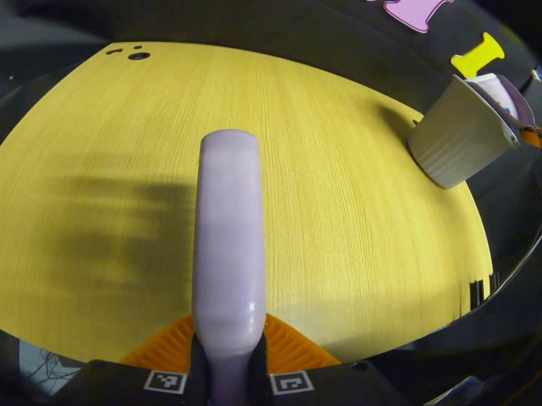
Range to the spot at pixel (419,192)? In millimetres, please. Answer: 377 mm
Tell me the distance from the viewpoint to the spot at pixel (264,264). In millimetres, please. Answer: 113 mm
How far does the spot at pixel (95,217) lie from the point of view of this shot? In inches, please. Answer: 7.0 in
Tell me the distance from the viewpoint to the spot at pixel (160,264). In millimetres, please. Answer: 180 mm
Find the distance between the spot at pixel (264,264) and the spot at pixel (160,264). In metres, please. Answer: 0.116 m
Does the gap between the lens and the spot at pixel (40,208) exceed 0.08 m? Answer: yes
